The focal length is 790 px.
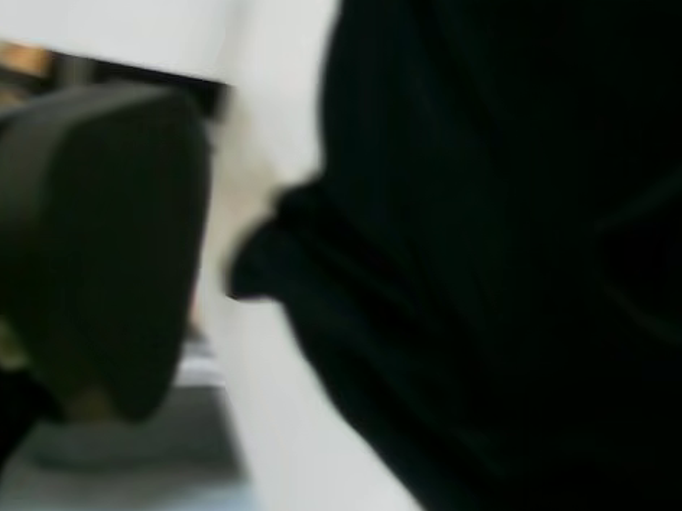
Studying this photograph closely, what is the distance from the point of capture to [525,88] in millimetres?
282

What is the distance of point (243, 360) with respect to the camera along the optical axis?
1.835ft

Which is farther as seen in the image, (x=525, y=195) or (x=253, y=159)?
(x=253, y=159)

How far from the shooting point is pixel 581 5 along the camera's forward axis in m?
0.256

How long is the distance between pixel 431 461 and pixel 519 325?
64mm

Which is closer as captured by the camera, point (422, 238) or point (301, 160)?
point (422, 238)

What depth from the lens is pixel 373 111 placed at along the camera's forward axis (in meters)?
0.388

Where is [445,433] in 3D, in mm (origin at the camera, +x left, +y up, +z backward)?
(-40, -66, -297)

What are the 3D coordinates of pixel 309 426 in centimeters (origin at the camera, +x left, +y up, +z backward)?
(1.4, -9.1, -44.9)

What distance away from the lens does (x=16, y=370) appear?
0.258 ft

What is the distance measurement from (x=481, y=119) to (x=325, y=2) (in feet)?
0.731

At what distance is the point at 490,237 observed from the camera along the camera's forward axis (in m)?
0.289

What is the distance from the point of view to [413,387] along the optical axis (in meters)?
0.318

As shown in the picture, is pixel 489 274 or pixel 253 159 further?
pixel 253 159

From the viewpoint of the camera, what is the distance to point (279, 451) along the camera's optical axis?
0.487 m

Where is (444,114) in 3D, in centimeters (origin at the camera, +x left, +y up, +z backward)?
(-4.4, 5.9, -32.9)

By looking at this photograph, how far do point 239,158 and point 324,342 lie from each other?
258 mm

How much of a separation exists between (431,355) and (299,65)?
26.6cm

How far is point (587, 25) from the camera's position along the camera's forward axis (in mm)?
252

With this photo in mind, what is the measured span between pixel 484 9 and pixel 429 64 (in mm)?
40

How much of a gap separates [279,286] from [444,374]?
0.466 feet
